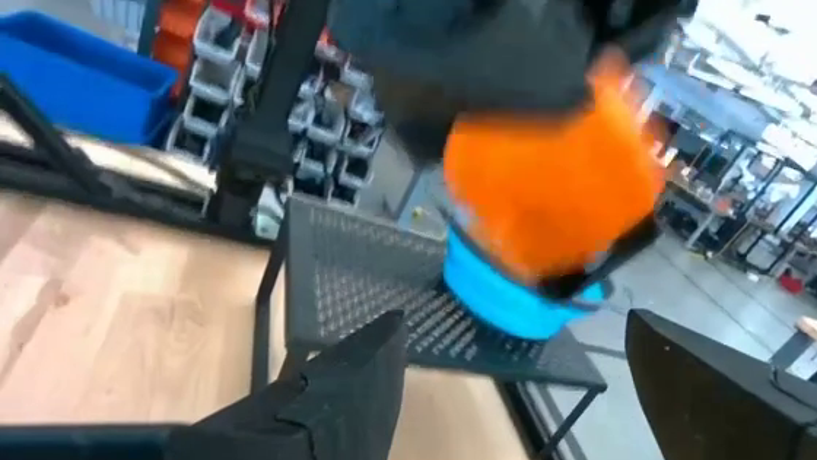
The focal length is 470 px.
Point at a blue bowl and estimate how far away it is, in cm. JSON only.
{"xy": [530, 316], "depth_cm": 43.1}
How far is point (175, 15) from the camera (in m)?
2.179
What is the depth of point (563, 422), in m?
0.505
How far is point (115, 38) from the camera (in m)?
2.212
